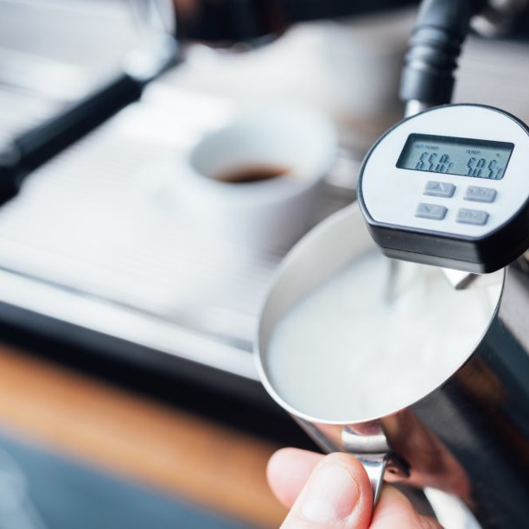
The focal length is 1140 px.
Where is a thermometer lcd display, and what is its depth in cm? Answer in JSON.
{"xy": [455, 156], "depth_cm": 32.6}
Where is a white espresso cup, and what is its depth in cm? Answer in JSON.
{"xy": [259, 175], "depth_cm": 57.5}
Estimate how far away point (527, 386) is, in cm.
34.7
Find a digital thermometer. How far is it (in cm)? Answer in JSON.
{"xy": [456, 189], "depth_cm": 31.8}
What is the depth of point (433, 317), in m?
0.37
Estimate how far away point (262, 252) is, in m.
0.55
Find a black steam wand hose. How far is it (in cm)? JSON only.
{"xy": [440, 38], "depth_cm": 34.4}
